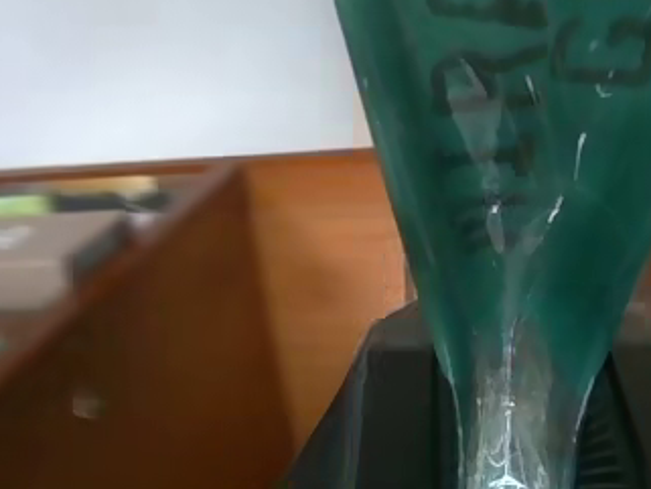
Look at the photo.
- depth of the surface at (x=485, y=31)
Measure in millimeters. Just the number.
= 58
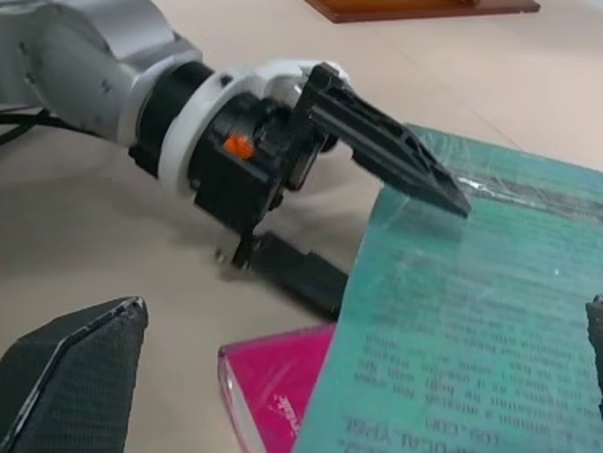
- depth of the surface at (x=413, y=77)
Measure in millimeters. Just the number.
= 520
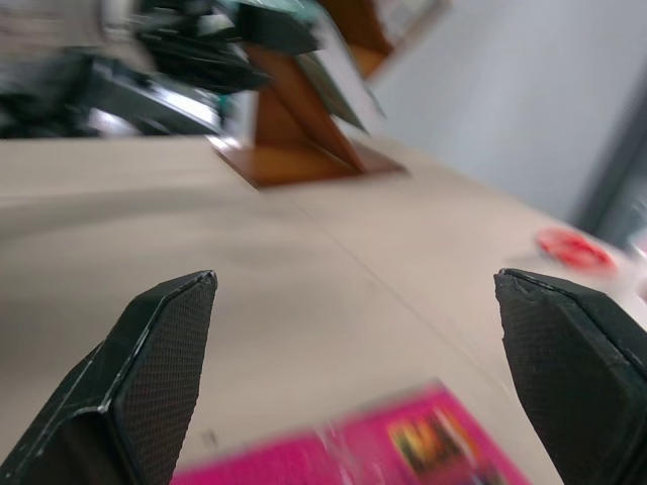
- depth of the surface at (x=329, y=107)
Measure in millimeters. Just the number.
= 527
